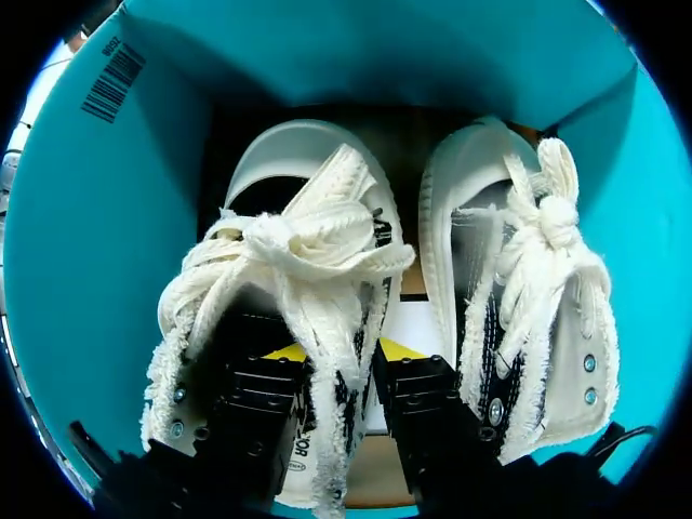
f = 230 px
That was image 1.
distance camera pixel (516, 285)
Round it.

6 centimetres

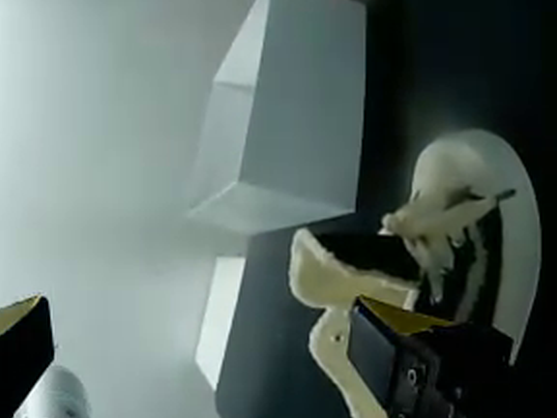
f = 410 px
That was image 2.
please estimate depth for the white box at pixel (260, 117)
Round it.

43 centimetres

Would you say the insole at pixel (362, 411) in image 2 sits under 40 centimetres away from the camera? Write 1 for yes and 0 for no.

1

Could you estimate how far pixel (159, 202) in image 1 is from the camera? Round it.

8 centimetres

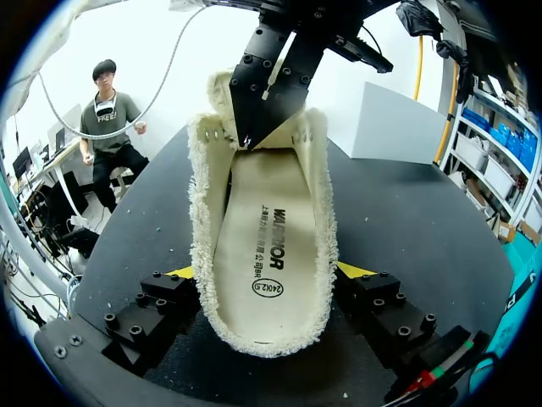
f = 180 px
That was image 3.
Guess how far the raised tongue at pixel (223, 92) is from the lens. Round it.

12 centimetres

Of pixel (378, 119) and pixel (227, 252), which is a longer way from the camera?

pixel (378, 119)

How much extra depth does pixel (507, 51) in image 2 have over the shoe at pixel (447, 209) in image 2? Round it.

4 centimetres

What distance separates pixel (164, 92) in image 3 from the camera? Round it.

107 centimetres

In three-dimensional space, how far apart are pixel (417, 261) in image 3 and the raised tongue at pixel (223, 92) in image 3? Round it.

23 centimetres

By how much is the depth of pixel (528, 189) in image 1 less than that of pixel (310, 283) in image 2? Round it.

18 centimetres

